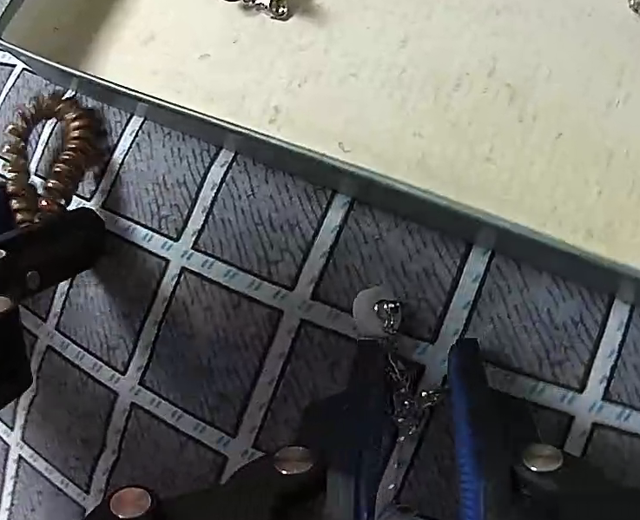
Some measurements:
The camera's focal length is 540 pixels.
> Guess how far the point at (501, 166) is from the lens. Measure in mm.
About 130 millimeters.
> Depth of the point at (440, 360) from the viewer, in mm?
About 128 millimeters.
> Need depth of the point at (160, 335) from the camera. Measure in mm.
About 150 millimeters.
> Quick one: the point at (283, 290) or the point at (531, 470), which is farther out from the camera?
The point at (283, 290).
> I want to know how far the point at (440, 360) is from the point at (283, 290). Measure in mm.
About 45 millimeters.
